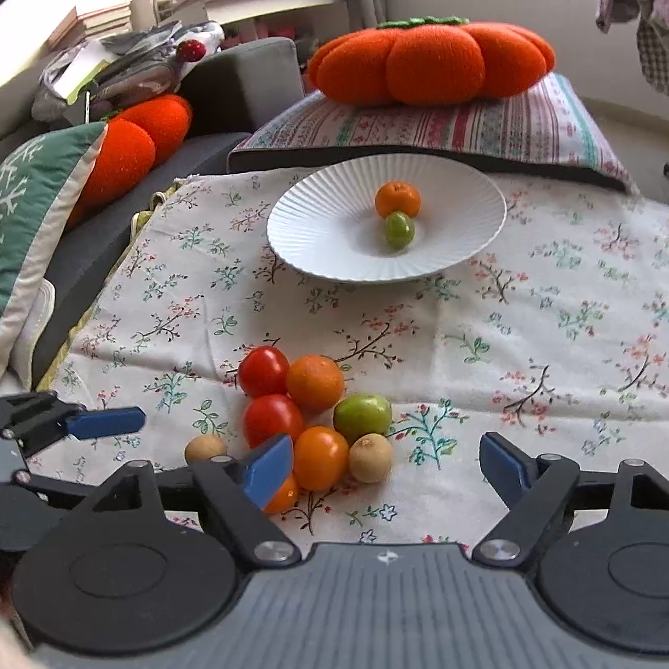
(1) From the image, estimate how long the green fruit at pixel (362, 414) really is.
Solution: About 36 millimetres, I think.
(2) need width of the green fruit at pixel (362, 414)
Solution: I'd say 24 millimetres.
(3) Let me know the depth of the orange fruit at pixel (395, 196).
Solution: Estimated at 332 millimetres.
